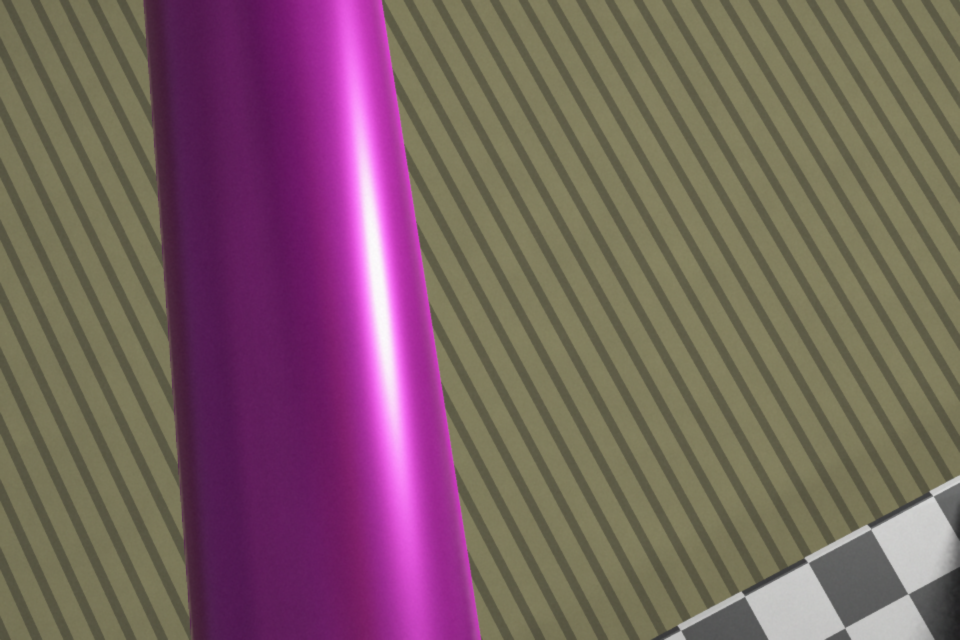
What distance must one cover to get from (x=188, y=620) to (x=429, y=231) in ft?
1.367

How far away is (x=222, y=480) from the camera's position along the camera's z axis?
0.310m

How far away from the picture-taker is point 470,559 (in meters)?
1.616

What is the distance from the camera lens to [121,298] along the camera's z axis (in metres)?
1.677

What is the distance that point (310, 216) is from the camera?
0.330m

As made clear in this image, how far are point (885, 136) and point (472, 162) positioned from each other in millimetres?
391

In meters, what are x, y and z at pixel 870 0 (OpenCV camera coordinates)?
(0.377, -0.308, 1.751)

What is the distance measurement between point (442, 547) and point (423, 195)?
4.597ft

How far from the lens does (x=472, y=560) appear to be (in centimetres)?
161.5

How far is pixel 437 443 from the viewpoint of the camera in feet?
1.059

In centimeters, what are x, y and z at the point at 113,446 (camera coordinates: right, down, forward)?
(-33.2, 11.5, 164.2)

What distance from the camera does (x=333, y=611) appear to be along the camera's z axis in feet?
0.962

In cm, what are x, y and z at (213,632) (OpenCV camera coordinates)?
(-4.4, 5.2, 30.2)

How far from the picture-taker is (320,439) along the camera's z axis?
0.308 m

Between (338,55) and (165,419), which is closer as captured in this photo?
(338,55)

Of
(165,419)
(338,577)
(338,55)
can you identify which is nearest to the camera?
(338,577)

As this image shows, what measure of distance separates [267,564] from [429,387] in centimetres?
4.8

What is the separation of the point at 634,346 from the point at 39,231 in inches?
22.20

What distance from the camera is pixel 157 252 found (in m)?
1.688

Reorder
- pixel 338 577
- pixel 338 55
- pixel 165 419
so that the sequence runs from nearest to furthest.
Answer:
pixel 338 577, pixel 338 55, pixel 165 419

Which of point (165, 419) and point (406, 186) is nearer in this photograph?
point (406, 186)

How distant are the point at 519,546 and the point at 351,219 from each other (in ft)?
4.282
